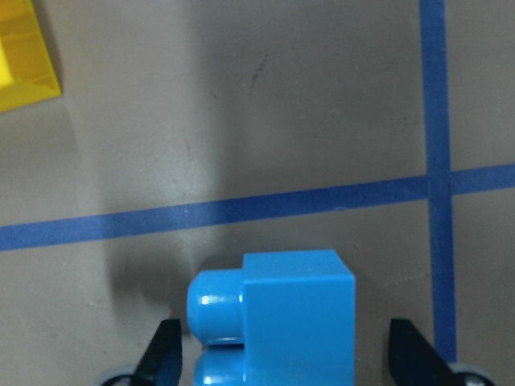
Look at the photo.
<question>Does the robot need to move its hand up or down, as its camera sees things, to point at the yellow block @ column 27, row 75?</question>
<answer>up</answer>
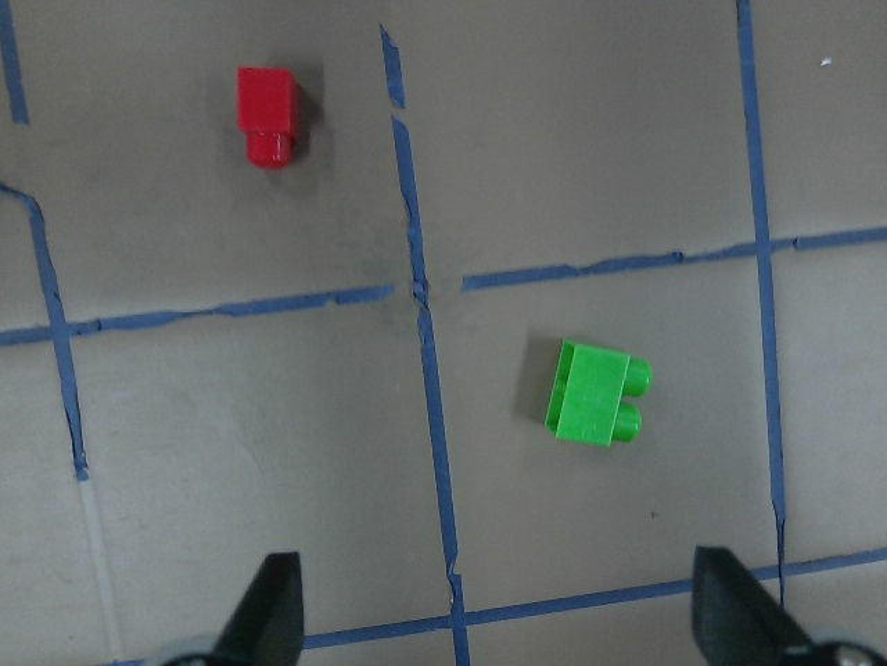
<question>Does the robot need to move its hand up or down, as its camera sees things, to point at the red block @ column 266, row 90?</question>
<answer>up</answer>
